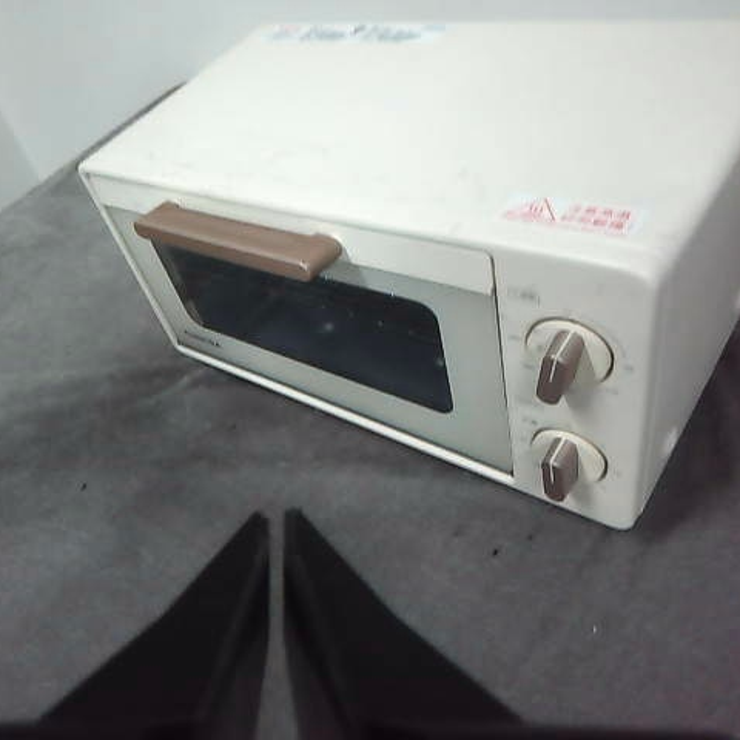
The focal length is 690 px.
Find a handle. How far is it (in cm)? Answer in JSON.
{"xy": [258, 247], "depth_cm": 35.8}
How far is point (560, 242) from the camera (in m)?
0.272
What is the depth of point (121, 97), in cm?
125.1
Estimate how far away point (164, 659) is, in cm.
7.6
